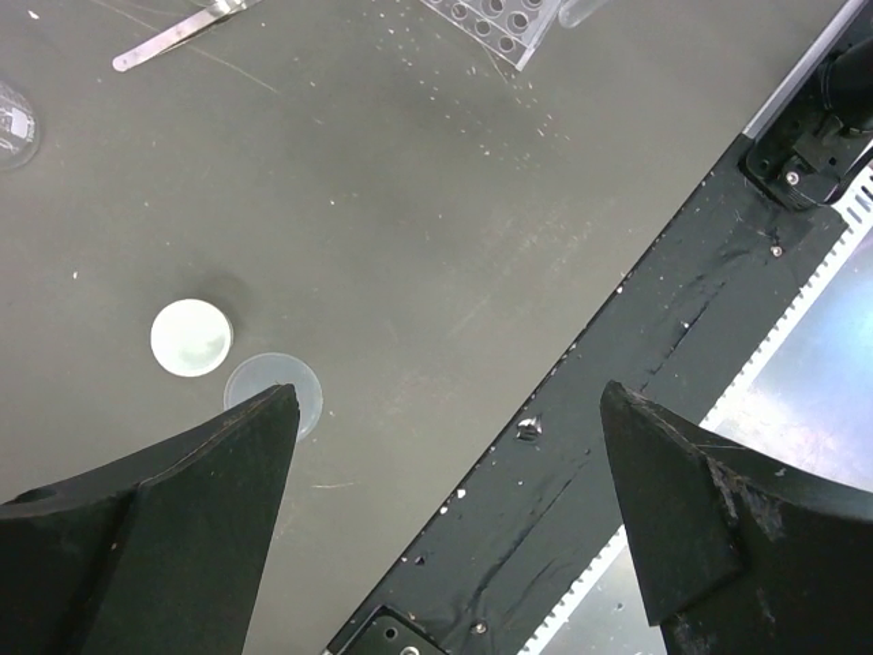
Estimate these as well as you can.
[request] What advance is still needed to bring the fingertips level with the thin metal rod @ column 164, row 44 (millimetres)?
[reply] ~272 mm
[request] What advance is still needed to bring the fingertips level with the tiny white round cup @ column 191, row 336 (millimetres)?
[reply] ~118 mm
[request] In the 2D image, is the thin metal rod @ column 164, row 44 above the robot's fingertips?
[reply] yes
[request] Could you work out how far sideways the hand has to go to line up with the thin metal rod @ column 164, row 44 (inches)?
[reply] left 7.2 in
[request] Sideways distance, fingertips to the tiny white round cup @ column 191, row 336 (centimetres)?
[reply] left 15.3 cm
